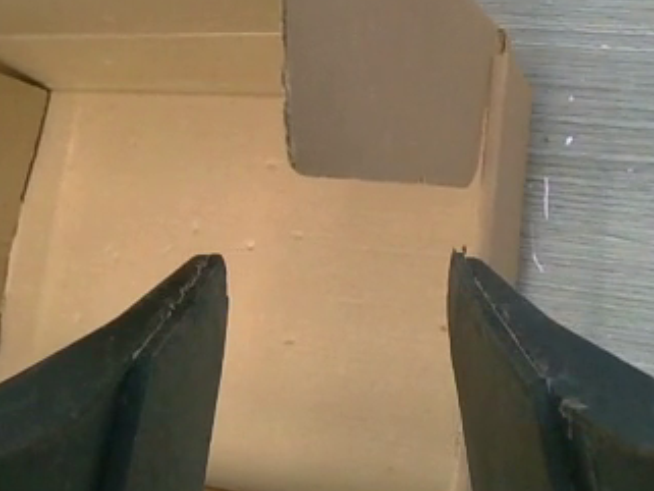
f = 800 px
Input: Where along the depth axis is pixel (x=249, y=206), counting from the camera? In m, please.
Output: 0.367 m
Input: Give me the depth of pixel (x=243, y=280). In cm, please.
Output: 36.4 cm
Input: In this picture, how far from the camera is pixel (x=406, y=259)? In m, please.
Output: 0.338 m
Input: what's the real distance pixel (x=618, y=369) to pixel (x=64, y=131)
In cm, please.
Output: 36.8 cm
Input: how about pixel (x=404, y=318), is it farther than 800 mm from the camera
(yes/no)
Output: No
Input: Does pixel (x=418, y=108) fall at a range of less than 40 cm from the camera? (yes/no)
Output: Yes
